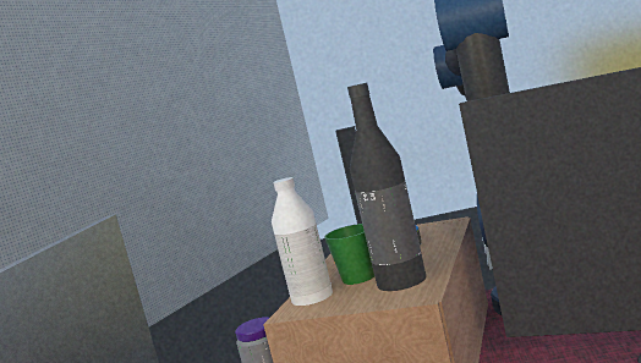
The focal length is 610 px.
**Question:** Where along the depth axis is the cup seen at 350,253, counting from the camera?
**Answer:** Its depth is about 94.5 centimetres.

**Question:** What's the camera's distance to the bottle seen at 300,246?
**Answer:** Roughly 91.0 centimetres from the viewpoint.

**Question:** What is the Euclidean distance between the cup seen at 350,253 and the spot at pixel 370,237?
**Answer:** Approximately 6.7 centimetres.

**Question:** Can you measure the bottle seen at 300,246 to the spot at pixel 480,339?
**Answer:** About 37.4 centimetres apart.

**Question:** Is the spot at pixel 132,302 farther from the camera than the spot at pixel 370,237?
**Answer:** yes

